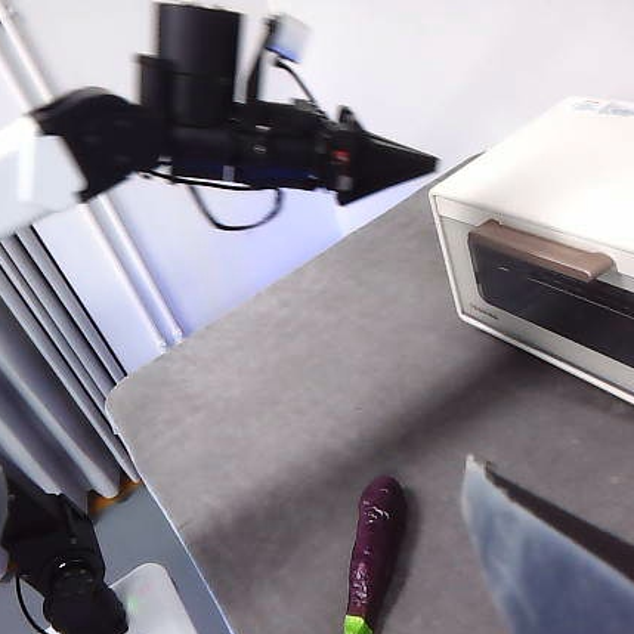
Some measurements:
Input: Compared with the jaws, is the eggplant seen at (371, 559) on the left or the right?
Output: It's right for the eggplant seen at (371, 559).
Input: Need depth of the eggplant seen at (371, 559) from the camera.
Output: Around 0.108 m.
